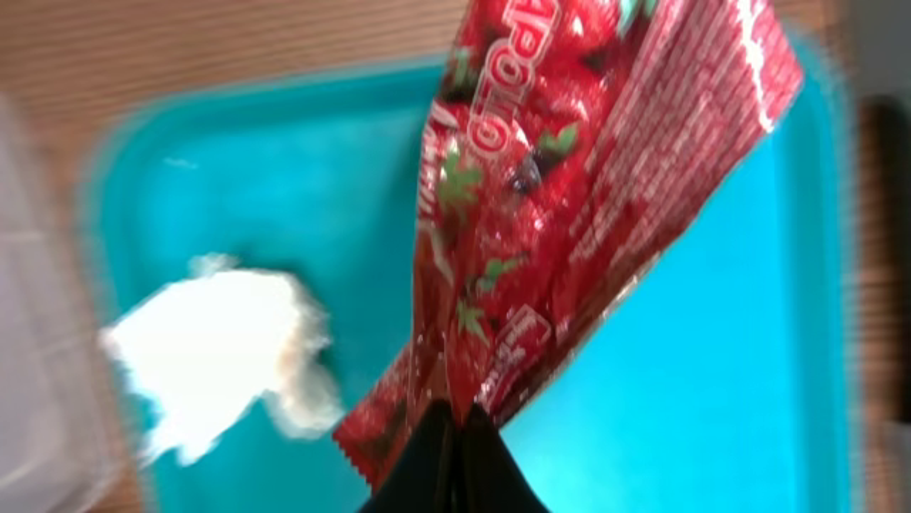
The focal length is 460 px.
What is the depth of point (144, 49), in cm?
18.3
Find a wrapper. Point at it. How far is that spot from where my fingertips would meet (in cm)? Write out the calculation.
Where the fingertips would meet: pixel (452, 421), depth ≈ 9.5 cm
Wrapper: pixel (608, 100), depth ≈ 10.4 cm
Forward = object depth − fingertip depth = 10.4 − 9.5 = 0.9 cm
Right of the fingertips ≈ 3.5 cm
Down from the fingertips ≈ -6.9 cm
Total distance = √(forward² + right² + down²) = √(0.9² + 3.5² + (-6.9)²) = 7.8 cm
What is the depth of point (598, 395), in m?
0.21
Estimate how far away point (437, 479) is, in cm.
6.2
